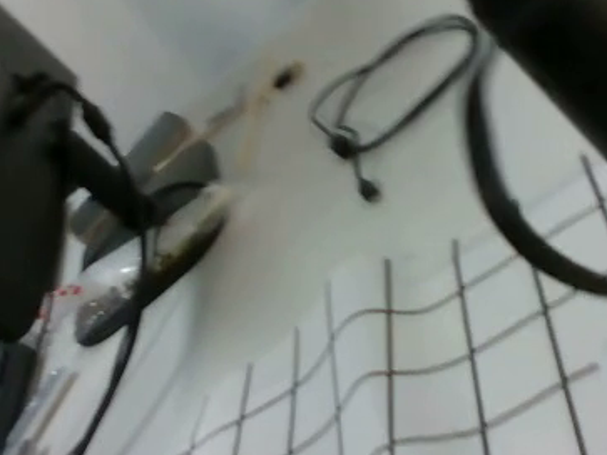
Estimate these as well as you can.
* **camera depth of the spot at pixel (438, 51):** 0.741 meters
* **the spot at pixel (278, 390) depth:** 0.555 meters
* **the spot at pixel (459, 9)/the spot at pixel (305, 357) closer to camera:** The spot at pixel (305, 357)
